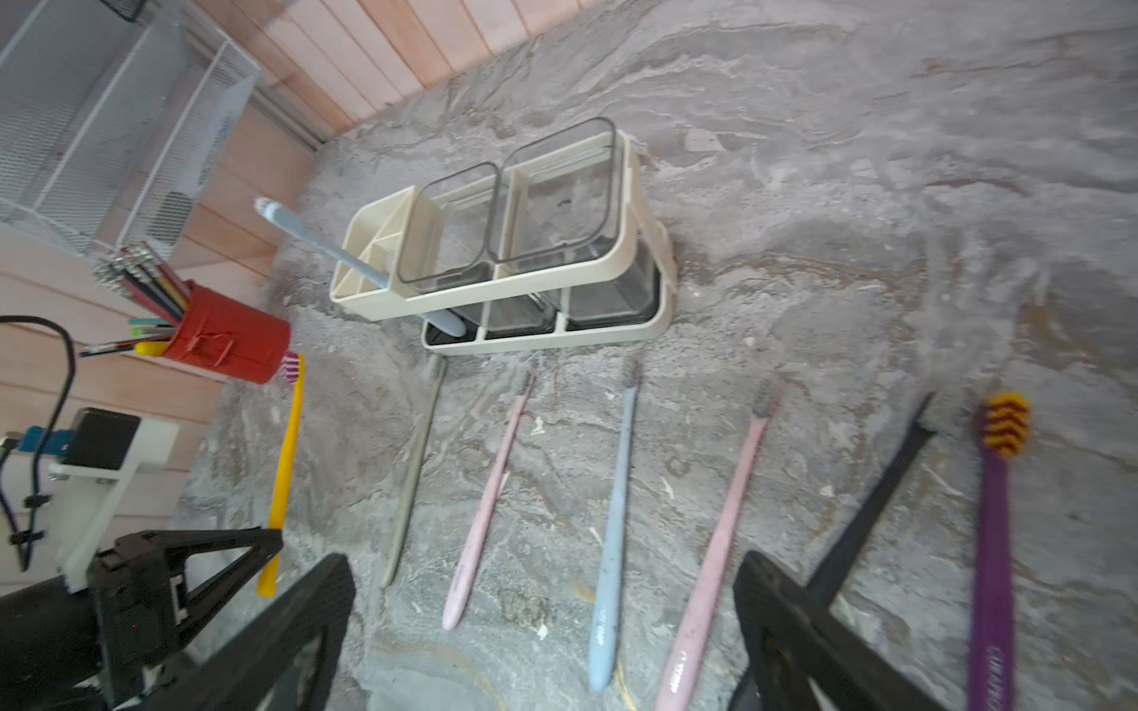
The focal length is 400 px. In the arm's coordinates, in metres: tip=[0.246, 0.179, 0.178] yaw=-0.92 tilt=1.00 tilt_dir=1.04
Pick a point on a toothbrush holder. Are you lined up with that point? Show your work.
Toothbrush holder: pixel (621, 336)
Going straight down, the gripper lands at: (698, 561)
Offset right in the picture ≈ -0.031 m
Offset up in the picture ≈ 0.136 m
Picture right, in the arm's axes = (cos(yaw), sin(yaw)) = (cos(-0.92), sin(-0.92)) = (0.606, -0.796)
Picture up, in the arm's axes = (-sin(yaw), cos(yaw)) = (0.796, 0.606)
Move = offset right × picture right + offset up × picture up = -0.031 × (0.606, -0.796) + 0.136 × (0.796, 0.606) = (0.089, 0.107) m
New position = tip + move = (0.246, 0.179) + (0.089, 0.107) = (0.335, 0.286) m
Distance to move = √(0.089² + 0.107²) = 0.139 m
Lined up (within 0.02 m)? 0.139 ≥ 0.02, so no
